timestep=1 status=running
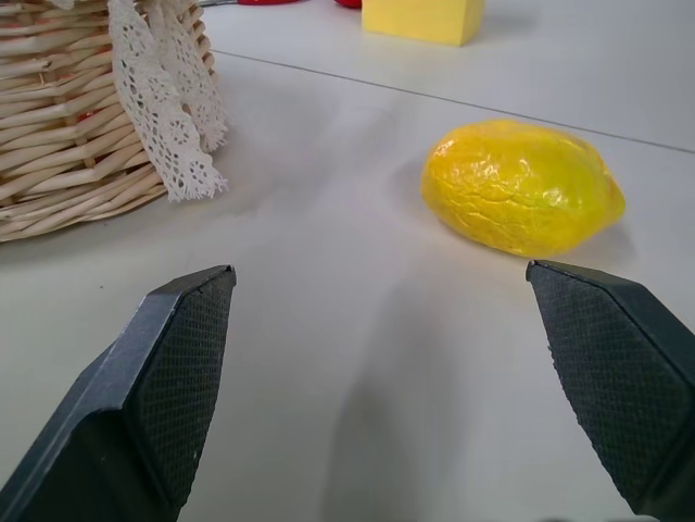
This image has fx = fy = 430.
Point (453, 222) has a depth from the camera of eighteen centimetres.
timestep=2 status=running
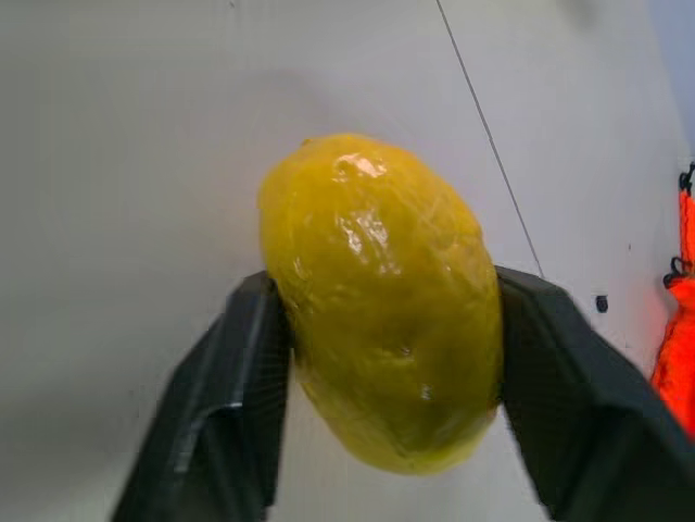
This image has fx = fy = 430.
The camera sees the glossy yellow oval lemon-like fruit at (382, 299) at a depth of seven centimetres.
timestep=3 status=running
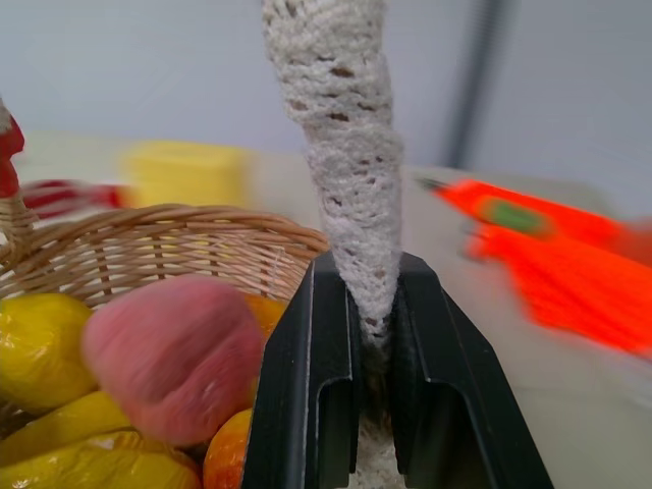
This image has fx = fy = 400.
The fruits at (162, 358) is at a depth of fifteen centimetres.
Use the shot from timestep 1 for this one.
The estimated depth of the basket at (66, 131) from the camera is seventeen centimetres.
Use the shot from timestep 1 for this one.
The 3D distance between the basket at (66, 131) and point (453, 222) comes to sixteen centimetres.
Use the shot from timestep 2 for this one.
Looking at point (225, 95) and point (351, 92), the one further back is point (351, 92).
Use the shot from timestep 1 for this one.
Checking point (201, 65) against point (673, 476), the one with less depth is point (673, 476).
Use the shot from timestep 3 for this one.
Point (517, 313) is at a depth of thirty-four centimetres.
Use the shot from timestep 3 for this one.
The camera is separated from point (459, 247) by forty-three centimetres.
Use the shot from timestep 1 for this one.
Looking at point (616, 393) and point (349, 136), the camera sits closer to point (616, 393).
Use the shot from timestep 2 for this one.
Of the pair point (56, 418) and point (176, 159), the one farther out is point (176, 159).
